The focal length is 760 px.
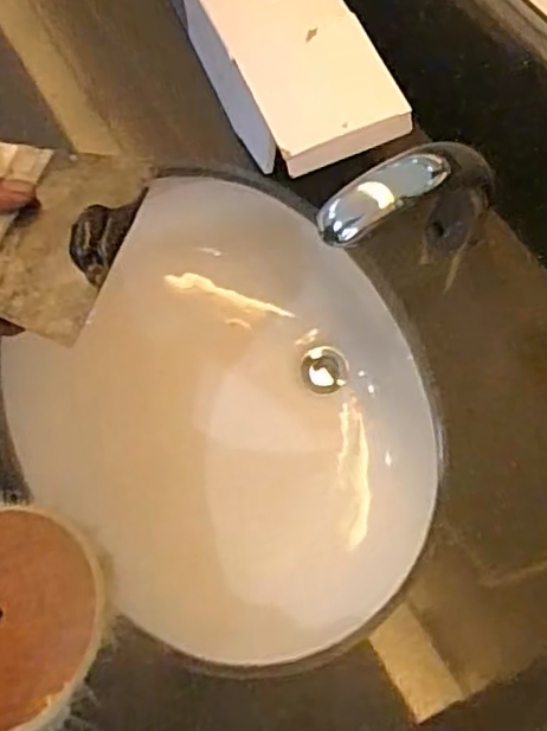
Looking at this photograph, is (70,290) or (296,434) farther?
(296,434)

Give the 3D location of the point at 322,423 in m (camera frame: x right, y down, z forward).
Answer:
(0.053, 0.055, 0.845)

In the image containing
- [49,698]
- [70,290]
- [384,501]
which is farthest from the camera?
[384,501]

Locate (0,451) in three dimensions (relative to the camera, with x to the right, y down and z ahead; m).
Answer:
(-0.221, 0.062, 0.667)

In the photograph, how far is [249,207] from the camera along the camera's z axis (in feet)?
2.668

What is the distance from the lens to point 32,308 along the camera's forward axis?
1.176ft

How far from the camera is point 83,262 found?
0.369m

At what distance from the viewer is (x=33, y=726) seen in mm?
533

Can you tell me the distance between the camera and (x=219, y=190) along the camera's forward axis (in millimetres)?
795

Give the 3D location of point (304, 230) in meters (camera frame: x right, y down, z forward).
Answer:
(0.035, -0.153, 0.841)

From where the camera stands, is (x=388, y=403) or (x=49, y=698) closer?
(x=49, y=698)

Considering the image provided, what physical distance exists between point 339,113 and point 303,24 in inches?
3.86

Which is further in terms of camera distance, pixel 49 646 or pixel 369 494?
pixel 369 494

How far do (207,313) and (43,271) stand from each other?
0.462 m

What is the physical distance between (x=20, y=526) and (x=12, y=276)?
25.4 centimetres

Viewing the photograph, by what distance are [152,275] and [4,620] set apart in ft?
1.180

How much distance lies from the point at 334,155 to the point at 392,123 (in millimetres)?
57

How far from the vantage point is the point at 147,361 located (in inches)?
32.21

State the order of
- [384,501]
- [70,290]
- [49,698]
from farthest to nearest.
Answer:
[384,501]
[49,698]
[70,290]

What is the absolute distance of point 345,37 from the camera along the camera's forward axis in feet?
2.052

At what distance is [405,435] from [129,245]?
353 mm

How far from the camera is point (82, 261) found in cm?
36.9

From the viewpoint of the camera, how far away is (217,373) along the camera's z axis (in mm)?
835
